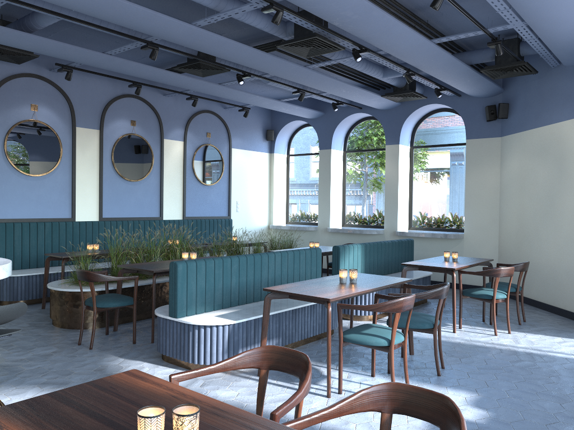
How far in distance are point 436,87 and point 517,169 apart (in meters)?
1.88

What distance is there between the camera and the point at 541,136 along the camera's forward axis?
7.33 meters

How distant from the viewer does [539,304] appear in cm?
730

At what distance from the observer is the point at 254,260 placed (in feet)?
16.9

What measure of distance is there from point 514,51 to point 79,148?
671cm

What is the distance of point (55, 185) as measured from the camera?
25.6 feet

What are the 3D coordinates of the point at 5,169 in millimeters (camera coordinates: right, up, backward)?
(-4091, 657, -7234)

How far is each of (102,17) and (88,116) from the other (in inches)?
133

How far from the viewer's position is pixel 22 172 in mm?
7388

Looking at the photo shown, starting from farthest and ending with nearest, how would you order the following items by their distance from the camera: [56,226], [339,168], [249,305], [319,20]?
[339,168] > [56,226] > [319,20] > [249,305]

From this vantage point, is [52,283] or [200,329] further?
[52,283]

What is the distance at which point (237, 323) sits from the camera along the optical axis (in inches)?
172

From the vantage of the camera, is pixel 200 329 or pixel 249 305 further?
pixel 249 305

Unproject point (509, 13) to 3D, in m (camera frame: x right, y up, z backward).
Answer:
(2.30, 2.09, -5.13)

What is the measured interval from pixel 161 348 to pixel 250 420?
316 centimetres

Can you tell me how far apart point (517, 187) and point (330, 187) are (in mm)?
3886

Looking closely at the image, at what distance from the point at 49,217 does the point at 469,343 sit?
6.29 m

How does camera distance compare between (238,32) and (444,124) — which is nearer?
(238,32)

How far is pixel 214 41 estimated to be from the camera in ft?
19.6

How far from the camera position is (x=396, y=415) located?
137 inches

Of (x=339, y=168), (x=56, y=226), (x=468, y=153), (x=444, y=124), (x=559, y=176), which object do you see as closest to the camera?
(x=559, y=176)

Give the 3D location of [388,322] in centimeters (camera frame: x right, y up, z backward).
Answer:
(89, -94, -435)

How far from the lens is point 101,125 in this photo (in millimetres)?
8358
